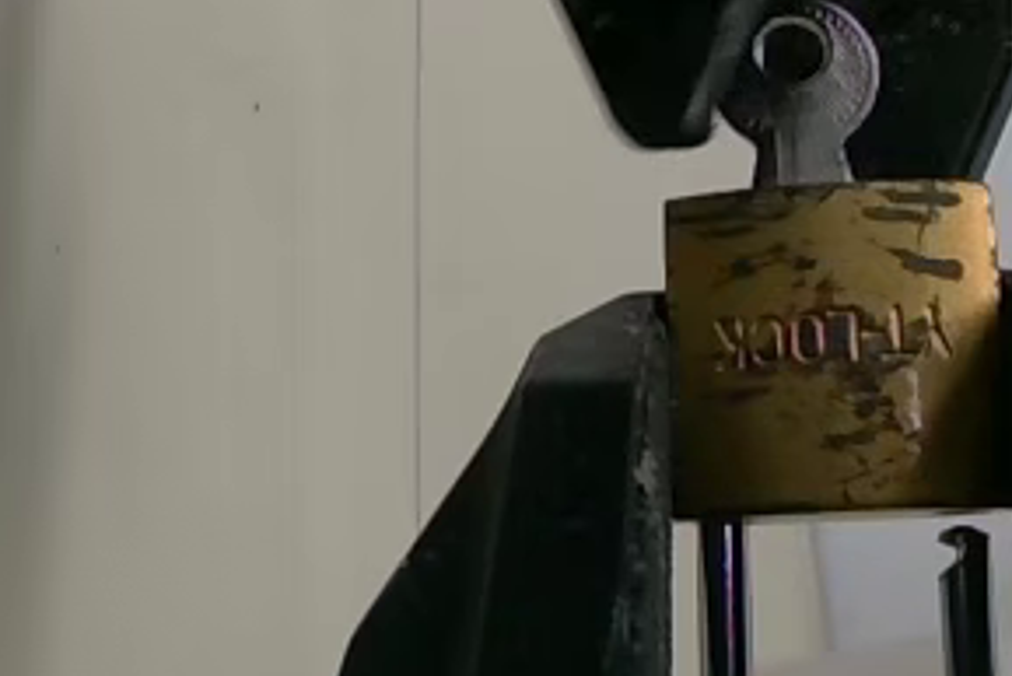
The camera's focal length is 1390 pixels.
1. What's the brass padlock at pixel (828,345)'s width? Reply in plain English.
About 2.2 centimeters across.
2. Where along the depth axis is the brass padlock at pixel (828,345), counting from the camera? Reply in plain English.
About 9.4 centimeters.
